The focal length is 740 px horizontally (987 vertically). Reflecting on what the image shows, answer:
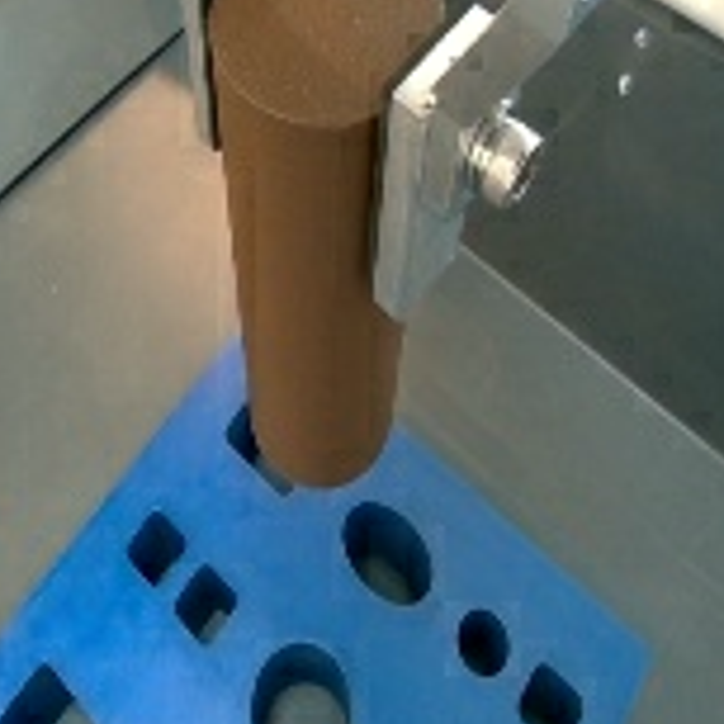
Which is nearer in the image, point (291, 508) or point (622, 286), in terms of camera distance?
point (291, 508)

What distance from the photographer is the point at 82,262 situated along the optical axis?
0.46 m

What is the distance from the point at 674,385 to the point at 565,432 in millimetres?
61

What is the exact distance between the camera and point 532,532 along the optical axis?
1.335 ft

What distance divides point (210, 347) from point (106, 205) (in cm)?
11.6

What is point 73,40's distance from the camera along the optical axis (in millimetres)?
500

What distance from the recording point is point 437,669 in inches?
12.79

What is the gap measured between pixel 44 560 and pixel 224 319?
148 mm

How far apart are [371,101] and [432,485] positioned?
261 mm

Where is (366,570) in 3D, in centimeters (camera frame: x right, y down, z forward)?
(0.2, 8.1, 38.7)

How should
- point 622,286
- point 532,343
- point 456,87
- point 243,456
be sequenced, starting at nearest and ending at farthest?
point 456,87
point 243,456
point 622,286
point 532,343

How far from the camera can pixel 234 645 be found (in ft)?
1.06

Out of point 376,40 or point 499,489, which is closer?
point 376,40

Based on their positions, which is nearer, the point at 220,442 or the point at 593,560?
the point at 220,442

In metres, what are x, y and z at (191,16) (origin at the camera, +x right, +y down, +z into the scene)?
(-0.031, -0.047, 0.129)

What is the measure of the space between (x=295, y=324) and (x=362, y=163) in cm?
3.5

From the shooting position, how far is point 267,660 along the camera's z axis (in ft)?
1.06

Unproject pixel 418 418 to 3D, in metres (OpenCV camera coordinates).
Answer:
(0.031, 0.024, 0.431)

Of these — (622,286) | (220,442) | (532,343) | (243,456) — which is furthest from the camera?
(532,343)

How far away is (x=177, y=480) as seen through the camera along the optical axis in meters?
0.36

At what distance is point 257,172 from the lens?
0.12 metres

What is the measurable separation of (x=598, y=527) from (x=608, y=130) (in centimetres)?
15.6

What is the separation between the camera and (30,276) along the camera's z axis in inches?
17.89
